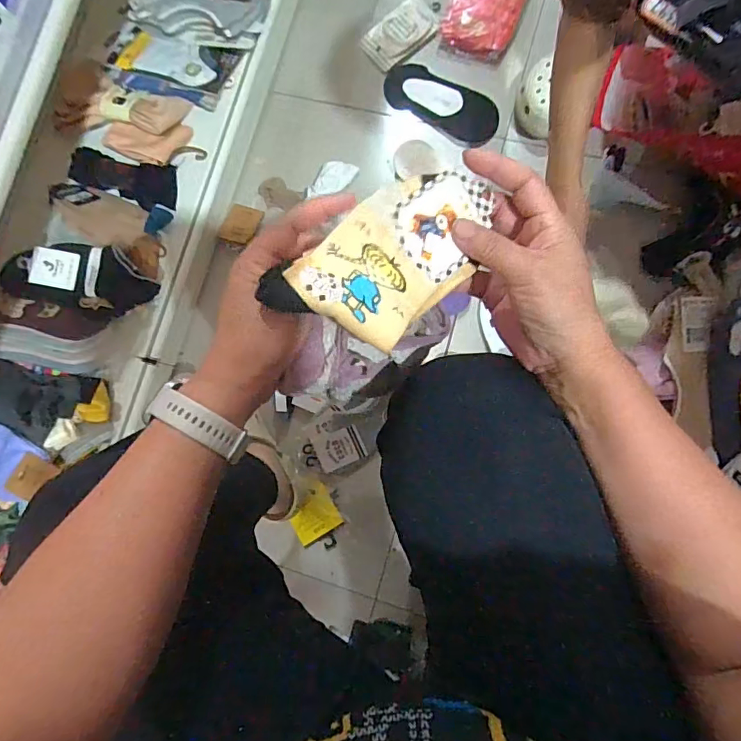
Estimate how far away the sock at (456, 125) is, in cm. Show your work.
Edge pixels: (385, 77), (497, 130)
Actual size ≈ 22.3 cm
Size in pixels = sqrt((497 - 385)^2 + (130 - 77)^2) = 124 px
Focal length ≈ 480 px
Distance from the camera = focal length * actual size / size in pixels = 480 * 22.3 / 124 = 86.3 cm
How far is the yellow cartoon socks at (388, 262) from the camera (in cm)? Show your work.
Edge pixels: (284, 313), (472, 174)
Actual size ≈ 15.5 cm
Size in pixels = sqrt((472 - 284)^2 + (313 - 174)^2) = 234 px
Distance from the camera = focal length * actual size / size in pixels = 480 * 15.5 / 234 = 31.8 cm
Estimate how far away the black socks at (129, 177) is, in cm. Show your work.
Edge pixels: (68, 168), (177, 191)
Actual size ≈ 17.5 cm
Size in pixels = sqrt((177 - 68)^2 + (191 - 168)^2) = 111 px
Distance from the camera = focal length * actual size / size in pixels = 480 * 17.5 / 111 = 75.7 cm
